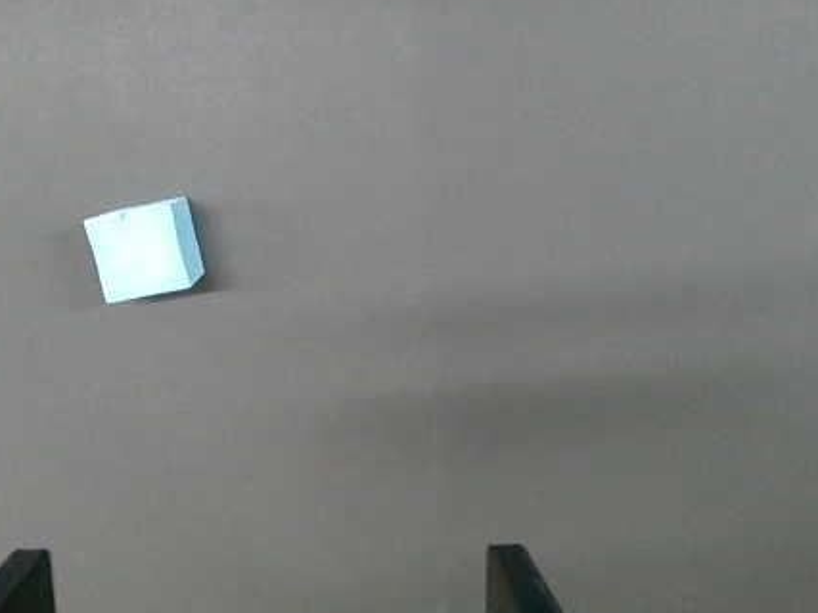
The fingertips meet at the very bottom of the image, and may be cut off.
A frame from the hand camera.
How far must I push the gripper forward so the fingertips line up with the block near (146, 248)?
About 34.7 centimeters
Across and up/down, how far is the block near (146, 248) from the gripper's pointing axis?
Left 10.8 centimeters and up 7.7 centimeters
